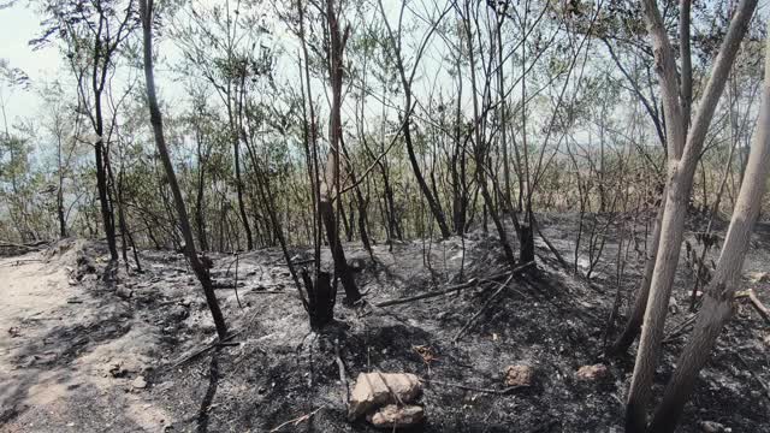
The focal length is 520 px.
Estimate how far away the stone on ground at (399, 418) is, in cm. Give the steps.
Endpoints: (367, 416), (424, 417)
Real span ≈ 31.8 cm
Apparent span = √((424 − 367)² + (417 − 416)²) = 57 px
Depth = focal length × real span / apparent span = 520 × 31.8 / 57 = 290.1 cm
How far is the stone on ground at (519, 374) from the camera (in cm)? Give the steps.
Endpoints: (504, 375), (533, 375)
Real span ≈ 18.3 cm
Apparent span = 533 − 504 = 29 px
Depth = focal length × real span / apparent span = 520 × 18.3 / 29 = 328.1 cm
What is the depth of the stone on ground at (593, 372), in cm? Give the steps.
Endpoints: (575, 374), (607, 370)
Real span ≈ 20.3 cm
Apparent span = √((607 − 575)² + (374 − 370)²) = 32 px
Depth = focal length × real span / apparent span = 520 × 20.3 / 32 = 329.9 cm
